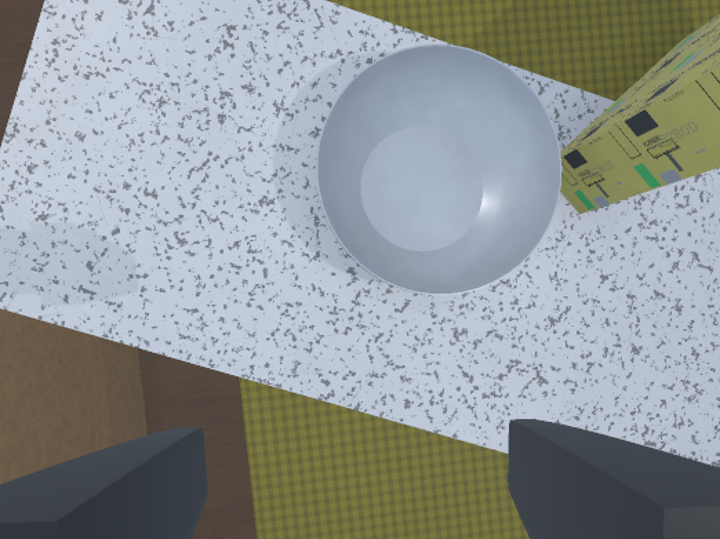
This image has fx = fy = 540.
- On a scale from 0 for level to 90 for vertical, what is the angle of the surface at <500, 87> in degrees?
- 72°
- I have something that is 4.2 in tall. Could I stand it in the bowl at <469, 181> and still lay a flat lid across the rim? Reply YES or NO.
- NO
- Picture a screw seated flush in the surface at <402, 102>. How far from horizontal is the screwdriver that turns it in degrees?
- 45°
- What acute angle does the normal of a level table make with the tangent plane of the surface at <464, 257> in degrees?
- 46°
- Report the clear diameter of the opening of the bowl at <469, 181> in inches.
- 6.5 in
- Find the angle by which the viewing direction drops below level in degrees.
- 83°
